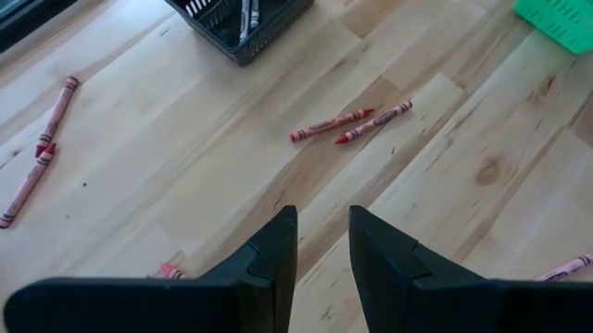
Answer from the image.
If a tag for the gripper must sit beside it facing the reddish-pink crayon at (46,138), should it go on the gripper's left or right side?
Answer: Left
If a pan meant to centre the reddish-pink crayon went the wrong way, which edge of the view would the reddish-pink crayon drift toward, right or left?
Answer: Left
